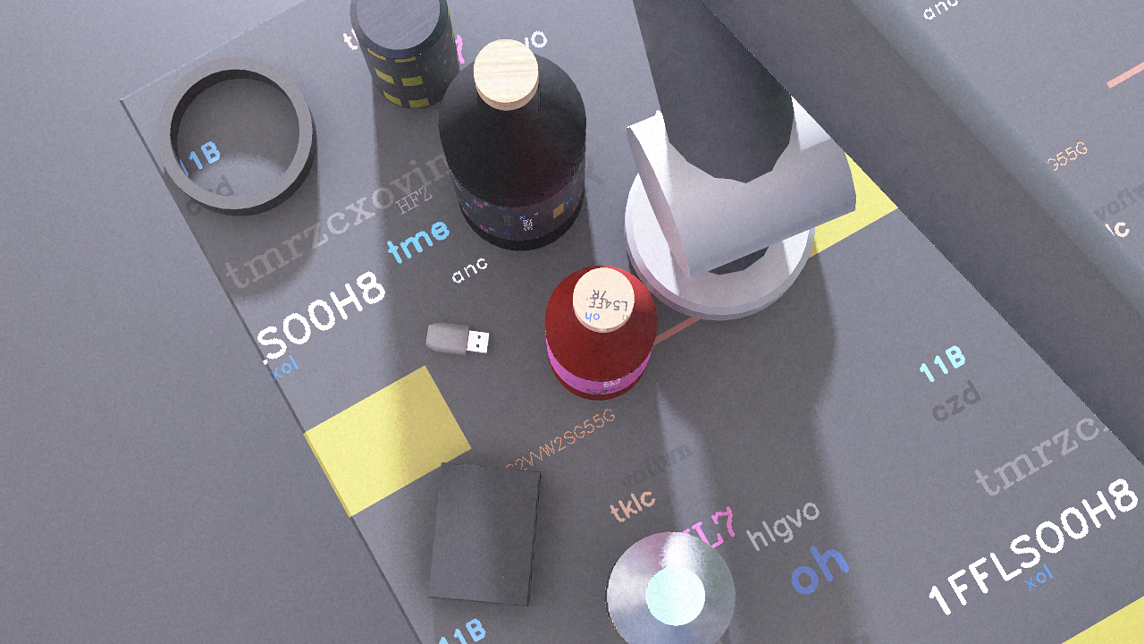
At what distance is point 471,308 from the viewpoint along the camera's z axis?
1.340 metres

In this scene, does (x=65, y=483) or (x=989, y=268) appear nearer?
(x=989, y=268)

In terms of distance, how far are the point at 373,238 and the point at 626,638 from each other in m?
0.299

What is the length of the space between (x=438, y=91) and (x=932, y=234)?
0.383 meters

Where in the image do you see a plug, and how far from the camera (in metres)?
(456, 339), 1.329 metres

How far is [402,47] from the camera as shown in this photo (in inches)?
48.11

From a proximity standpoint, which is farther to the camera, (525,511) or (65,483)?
(65,483)

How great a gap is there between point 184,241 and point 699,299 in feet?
3.046

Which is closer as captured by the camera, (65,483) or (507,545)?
(507,545)

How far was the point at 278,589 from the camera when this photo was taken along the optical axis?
6.834ft

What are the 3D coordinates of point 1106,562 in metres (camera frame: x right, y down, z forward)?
(0.312, 0.140, 1.322)

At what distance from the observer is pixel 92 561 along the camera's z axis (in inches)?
82.14

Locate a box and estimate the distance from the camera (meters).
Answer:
[484, 534], 1.291 meters

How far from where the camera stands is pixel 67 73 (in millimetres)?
2142

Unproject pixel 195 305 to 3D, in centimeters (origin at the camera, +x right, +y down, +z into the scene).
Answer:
(-35.2, -1.5, 211.5)

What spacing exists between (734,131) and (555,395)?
0.970 ft

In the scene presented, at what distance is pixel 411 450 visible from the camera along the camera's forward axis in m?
1.330

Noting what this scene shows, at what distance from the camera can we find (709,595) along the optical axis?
1183 millimetres

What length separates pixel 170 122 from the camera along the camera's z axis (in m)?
1.329
